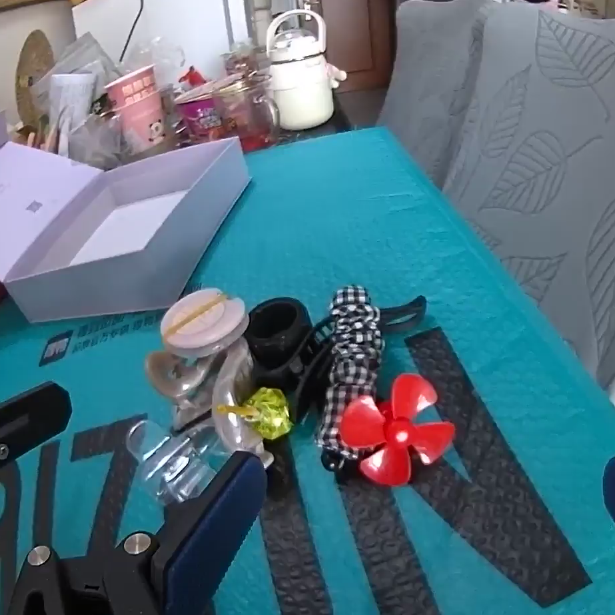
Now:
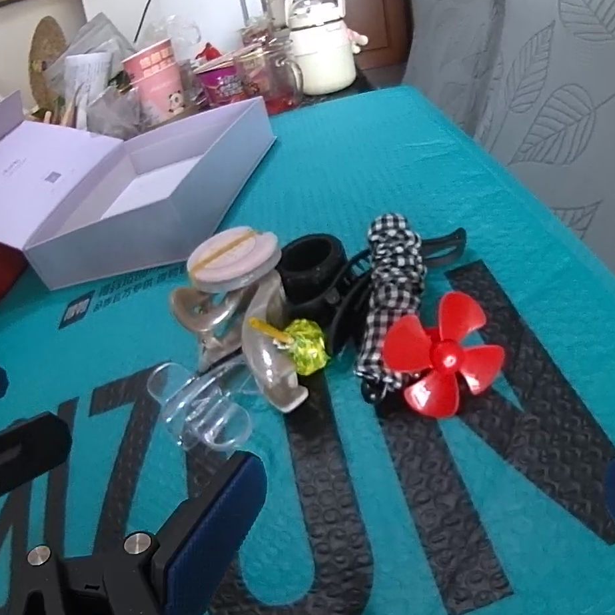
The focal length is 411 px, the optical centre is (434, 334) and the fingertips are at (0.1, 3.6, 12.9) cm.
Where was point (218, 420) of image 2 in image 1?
[192, 478]
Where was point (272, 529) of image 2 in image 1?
[243, 582]
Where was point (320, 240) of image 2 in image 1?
[287, 305]
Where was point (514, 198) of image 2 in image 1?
[477, 261]
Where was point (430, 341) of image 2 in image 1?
[383, 419]
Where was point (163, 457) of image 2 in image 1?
[142, 509]
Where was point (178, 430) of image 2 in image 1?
[155, 487]
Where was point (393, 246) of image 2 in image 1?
[352, 322]
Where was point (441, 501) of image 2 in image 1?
[393, 563]
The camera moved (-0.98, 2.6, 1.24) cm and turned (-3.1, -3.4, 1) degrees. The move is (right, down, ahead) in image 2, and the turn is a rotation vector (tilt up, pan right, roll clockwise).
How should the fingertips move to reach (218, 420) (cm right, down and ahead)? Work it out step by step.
Match in image 1: (192, 478)
Lens distortion: too large to triangulate
Depth by eye ~ 17.6 cm
Right of the camera ~ -10.4 cm
Down from the camera ~ 4.2 cm
From the fingertips = (right, down, depth) - fingertips = (-10.4, 4.2, 17.6) - (0.1, 3.6, 12.9) = (-10.5, 0.6, 4.7) cm
If I closed now, would that point be between the fingertips? no
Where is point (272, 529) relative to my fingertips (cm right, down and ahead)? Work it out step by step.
Match in image 1: (243, 582)
Lens distortion: too large to triangulate
Depth by eye ~ 15.0 cm
Right of the camera ~ -6.8 cm
Down from the camera ~ 8.3 cm
From the fingertips = (right, down, depth) - fingertips = (-6.8, 8.3, 15.0) - (0.1, 3.6, 12.9) = (-6.9, 4.7, 2.1) cm
If I closed now, would that point be between the fingertips? no
